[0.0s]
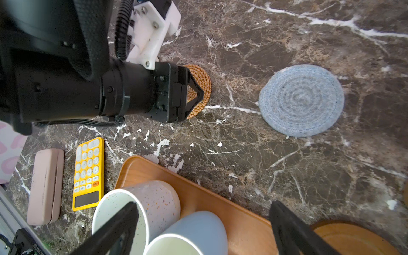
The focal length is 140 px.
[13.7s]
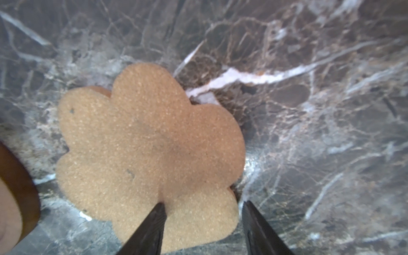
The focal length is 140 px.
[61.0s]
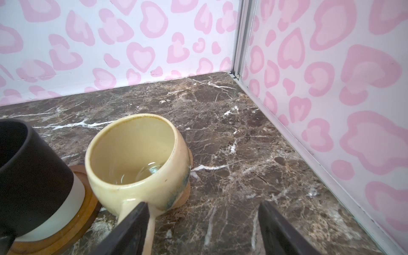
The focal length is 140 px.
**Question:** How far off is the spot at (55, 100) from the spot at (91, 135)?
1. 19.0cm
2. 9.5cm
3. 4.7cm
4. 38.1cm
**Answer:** 1.

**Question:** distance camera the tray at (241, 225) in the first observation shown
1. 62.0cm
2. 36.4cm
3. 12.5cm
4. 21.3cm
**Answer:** 4.

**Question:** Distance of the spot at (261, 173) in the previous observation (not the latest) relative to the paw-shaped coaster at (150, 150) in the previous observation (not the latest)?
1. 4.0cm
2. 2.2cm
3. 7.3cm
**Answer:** 3.

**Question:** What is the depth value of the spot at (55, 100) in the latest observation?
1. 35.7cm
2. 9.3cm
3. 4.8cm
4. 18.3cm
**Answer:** 1.

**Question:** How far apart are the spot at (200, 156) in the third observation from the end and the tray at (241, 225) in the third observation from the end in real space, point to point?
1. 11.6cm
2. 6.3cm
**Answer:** 1.

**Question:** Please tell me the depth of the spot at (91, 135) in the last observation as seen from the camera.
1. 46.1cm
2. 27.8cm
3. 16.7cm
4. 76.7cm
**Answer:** 2.

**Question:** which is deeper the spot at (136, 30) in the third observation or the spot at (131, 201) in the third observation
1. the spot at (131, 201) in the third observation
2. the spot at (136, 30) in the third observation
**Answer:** 2.

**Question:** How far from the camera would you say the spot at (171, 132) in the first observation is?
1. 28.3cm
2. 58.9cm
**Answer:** 1.

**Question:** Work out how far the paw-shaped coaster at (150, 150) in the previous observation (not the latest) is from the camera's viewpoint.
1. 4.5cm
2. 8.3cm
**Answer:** 2.

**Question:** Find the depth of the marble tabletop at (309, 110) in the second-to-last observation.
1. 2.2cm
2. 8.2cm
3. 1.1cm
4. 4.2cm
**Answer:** 2.

